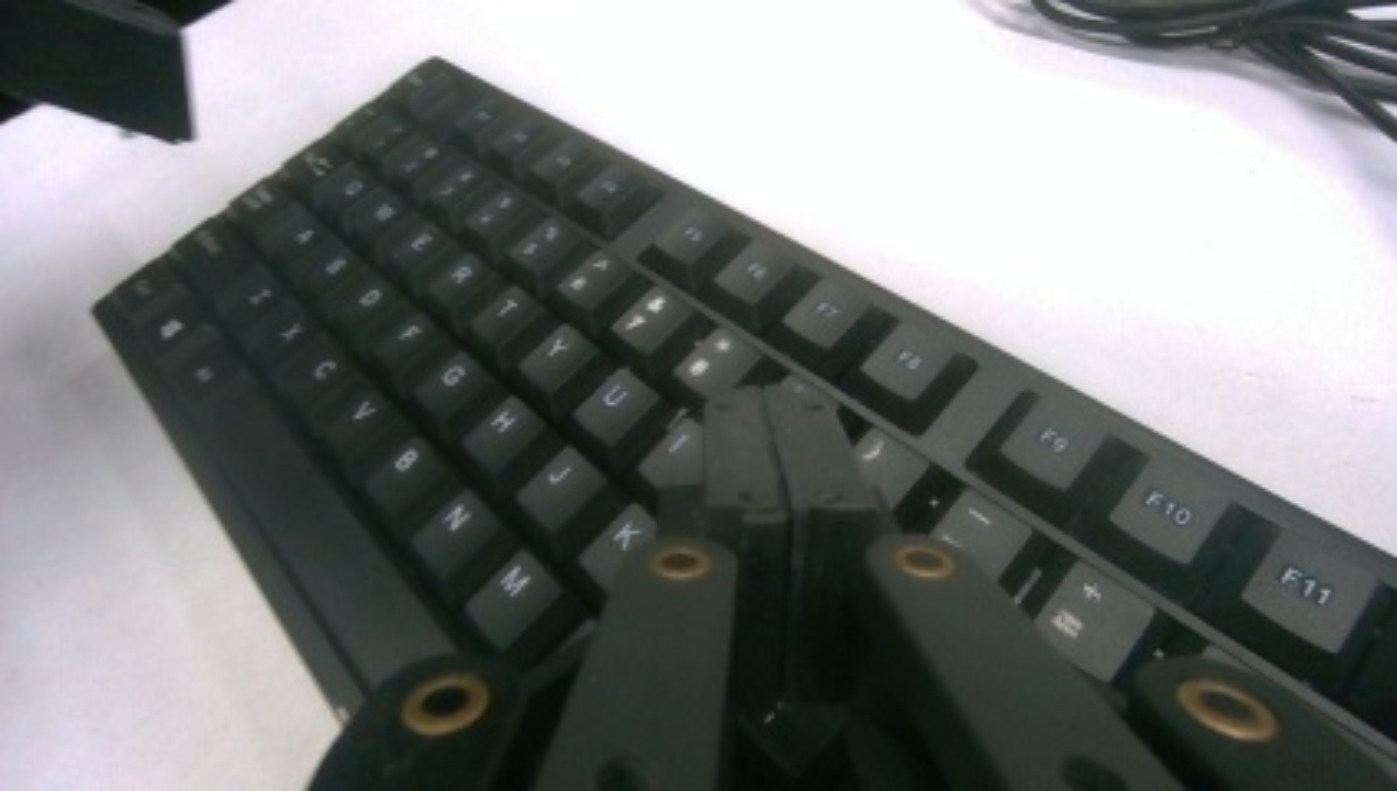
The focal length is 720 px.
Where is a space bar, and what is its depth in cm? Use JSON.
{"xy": [360, 601], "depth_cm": 13.2}
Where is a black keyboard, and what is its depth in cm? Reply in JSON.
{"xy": [433, 341], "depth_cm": 16.1}
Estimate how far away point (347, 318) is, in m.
0.170
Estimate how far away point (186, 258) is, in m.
0.197
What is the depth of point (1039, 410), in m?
0.122
